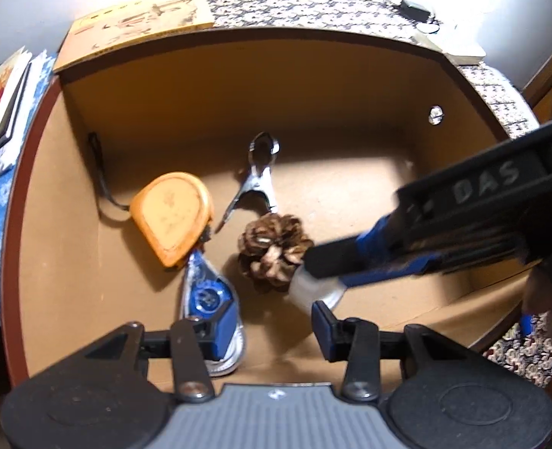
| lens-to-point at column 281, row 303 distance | 19.4 cm |
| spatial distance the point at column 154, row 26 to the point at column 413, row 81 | 35.5 cm |
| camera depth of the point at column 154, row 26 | 31.3 cm |
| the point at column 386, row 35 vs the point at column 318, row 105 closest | the point at column 318, row 105 |
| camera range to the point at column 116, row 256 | 19.3 cm |
